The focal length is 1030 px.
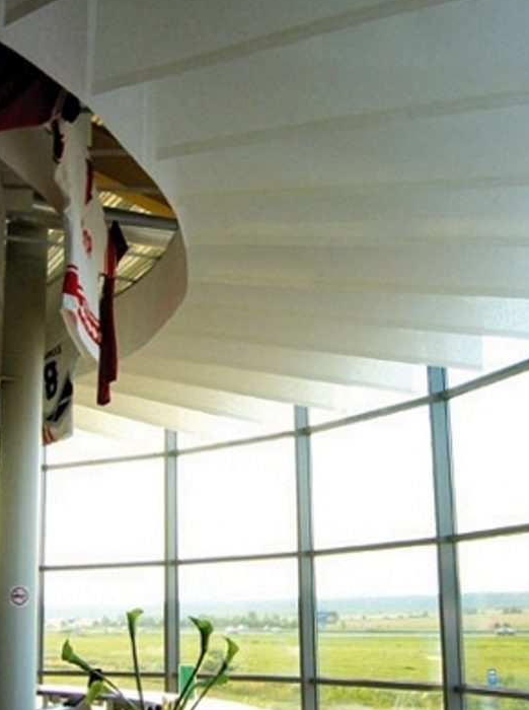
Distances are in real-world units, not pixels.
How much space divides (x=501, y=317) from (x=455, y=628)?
2.79 metres

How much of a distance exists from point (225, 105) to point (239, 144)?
184 millimetres

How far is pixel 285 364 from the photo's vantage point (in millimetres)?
8257

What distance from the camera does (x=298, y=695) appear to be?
32.3 ft

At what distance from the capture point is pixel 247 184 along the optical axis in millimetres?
5011

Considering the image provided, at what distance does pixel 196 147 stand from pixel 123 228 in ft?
7.31

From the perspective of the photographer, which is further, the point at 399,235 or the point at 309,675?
the point at 309,675

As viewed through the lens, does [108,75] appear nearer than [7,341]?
Yes

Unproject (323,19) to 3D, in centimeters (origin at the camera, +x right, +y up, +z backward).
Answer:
(20, 115, -357)

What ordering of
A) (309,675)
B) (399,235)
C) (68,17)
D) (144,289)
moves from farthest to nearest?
(309,675) → (144,289) → (399,235) → (68,17)

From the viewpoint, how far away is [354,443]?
974 cm

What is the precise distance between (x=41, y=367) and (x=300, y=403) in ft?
10.5

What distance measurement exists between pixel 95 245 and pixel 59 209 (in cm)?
58

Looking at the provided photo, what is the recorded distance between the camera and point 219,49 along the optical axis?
12.3 ft

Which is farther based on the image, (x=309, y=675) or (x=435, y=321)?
(x=309, y=675)

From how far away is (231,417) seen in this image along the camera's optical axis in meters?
9.74

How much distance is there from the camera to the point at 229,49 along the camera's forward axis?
12.3 feet

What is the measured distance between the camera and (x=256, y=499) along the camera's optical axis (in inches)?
416

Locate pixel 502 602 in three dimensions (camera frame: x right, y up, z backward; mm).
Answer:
(1846, -1924, -7918)

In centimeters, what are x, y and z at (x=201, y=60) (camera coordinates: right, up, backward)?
(-23, 108, -379)

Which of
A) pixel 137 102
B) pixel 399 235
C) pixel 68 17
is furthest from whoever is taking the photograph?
pixel 399 235

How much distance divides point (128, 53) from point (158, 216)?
2.72 m

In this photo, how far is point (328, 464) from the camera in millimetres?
9970
